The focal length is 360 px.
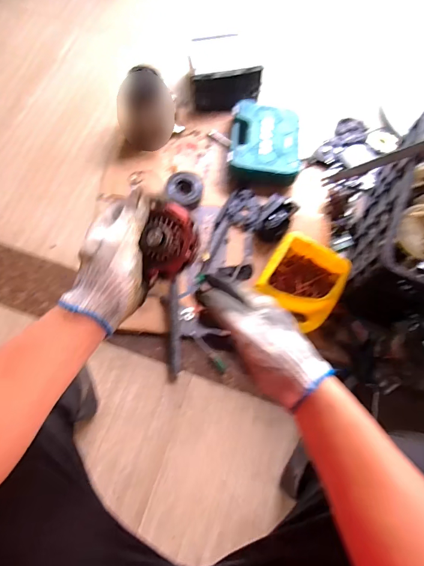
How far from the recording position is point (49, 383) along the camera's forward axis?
0.328m

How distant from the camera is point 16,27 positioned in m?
1.299

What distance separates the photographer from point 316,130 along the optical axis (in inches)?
49.26

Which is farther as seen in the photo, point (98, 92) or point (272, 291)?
point (98, 92)

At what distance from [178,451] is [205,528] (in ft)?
0.538

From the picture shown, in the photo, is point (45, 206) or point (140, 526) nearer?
point (140, 526)

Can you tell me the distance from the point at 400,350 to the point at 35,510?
27.67 inches

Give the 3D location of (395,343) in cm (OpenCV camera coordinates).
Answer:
(39.6, 13.1, 77.8)

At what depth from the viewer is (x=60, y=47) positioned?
4.118ft

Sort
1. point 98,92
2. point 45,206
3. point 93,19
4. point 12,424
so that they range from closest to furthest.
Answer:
point 12,424, point 45,206, point 98,92, point 93,19

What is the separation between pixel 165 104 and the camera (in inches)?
40.65

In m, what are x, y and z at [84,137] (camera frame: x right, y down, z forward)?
(-0.394, -0.449, 1.112)

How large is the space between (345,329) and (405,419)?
0.799ft

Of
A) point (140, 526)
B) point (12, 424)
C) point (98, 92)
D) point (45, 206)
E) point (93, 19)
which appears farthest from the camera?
point (93, 19)

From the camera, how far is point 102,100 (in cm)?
114.7

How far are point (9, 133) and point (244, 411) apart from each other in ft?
3.573

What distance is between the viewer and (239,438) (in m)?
0.830

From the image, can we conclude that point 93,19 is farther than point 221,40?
Yes

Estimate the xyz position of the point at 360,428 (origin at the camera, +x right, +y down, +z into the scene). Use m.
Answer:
(0.129, 0.126, 0.312)

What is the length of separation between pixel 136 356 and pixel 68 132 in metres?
0.742

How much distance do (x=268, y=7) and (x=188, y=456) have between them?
145.1 centimetres

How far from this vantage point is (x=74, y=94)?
1.178m

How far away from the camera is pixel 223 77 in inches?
41.97
